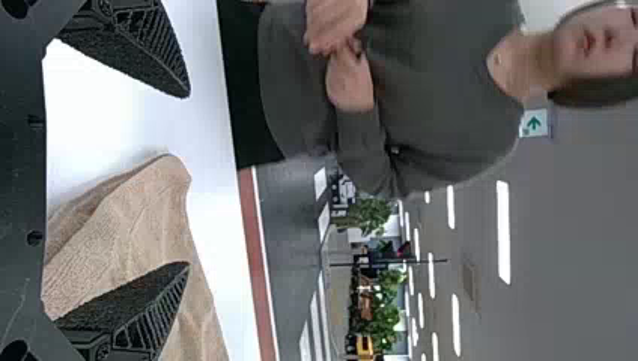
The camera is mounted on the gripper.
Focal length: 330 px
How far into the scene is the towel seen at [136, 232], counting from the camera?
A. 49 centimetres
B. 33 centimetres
B
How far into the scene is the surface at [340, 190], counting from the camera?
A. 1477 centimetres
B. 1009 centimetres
B
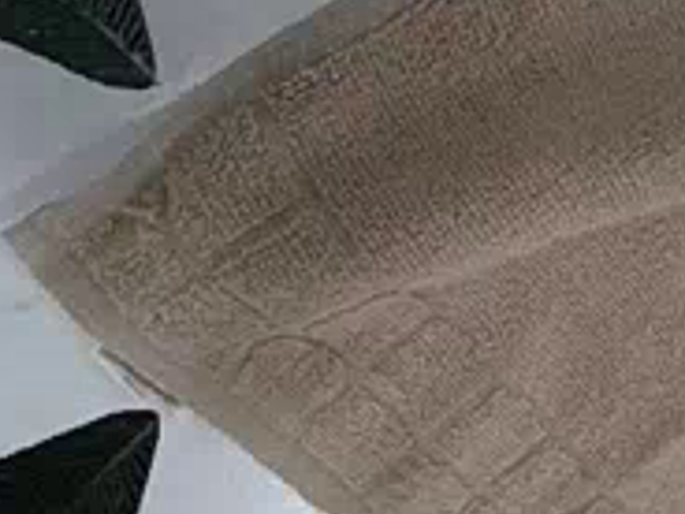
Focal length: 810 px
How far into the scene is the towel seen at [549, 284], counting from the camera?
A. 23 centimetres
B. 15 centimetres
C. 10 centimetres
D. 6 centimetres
A
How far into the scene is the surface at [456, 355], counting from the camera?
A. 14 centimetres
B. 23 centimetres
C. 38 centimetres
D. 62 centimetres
B
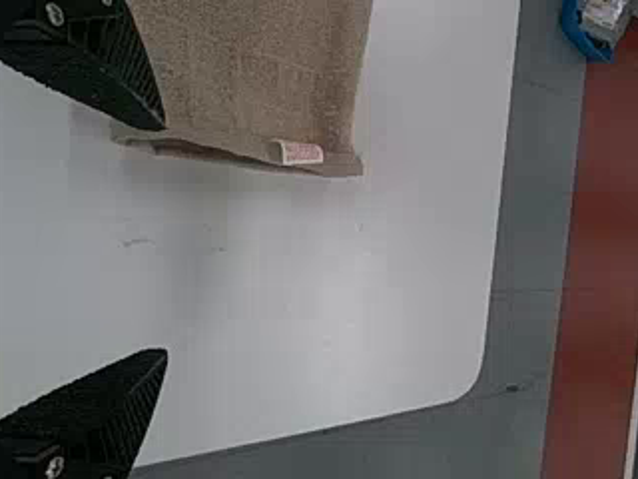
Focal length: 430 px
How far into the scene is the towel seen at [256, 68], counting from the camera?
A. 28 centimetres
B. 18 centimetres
A
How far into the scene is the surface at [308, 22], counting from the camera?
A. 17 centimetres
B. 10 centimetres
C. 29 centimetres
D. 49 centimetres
C
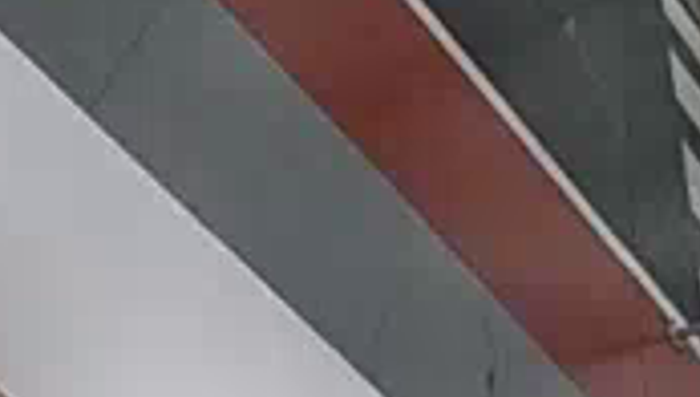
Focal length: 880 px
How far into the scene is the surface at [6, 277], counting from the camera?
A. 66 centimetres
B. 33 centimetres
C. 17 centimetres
B
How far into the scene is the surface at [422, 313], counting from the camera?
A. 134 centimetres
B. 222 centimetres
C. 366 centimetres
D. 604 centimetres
B
